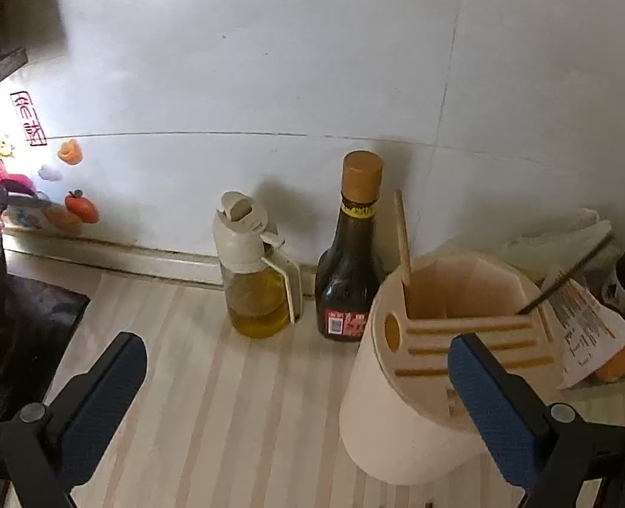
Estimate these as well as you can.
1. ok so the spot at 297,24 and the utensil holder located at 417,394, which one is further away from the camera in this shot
the spot at 297,24
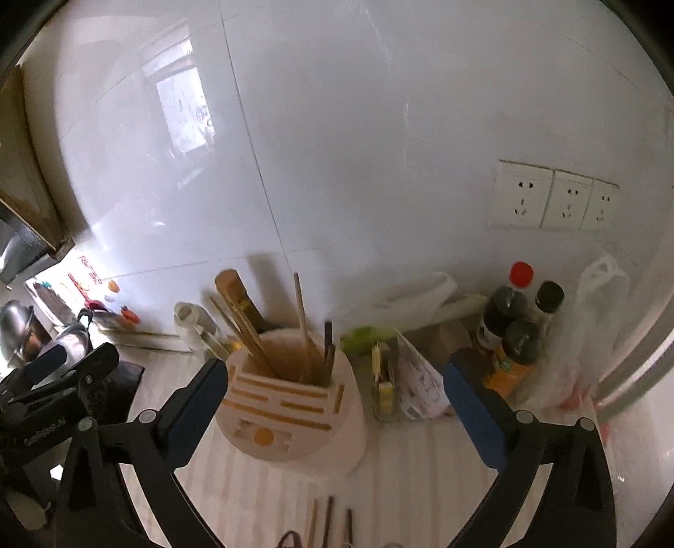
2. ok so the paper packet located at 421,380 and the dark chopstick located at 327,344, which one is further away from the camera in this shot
the paper packet
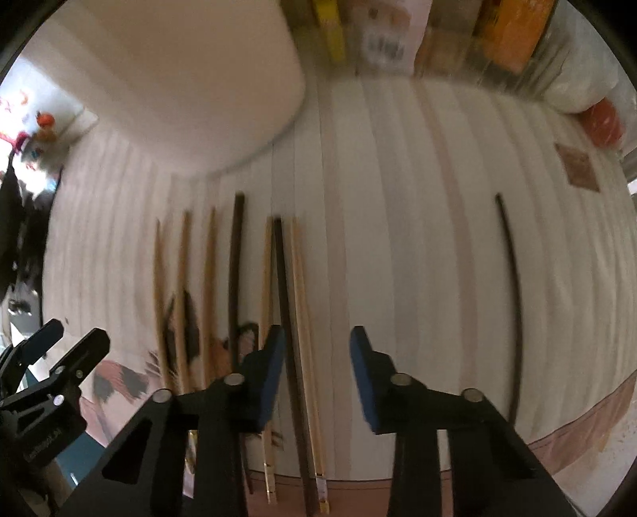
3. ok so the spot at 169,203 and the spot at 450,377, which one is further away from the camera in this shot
the spot at 169,203
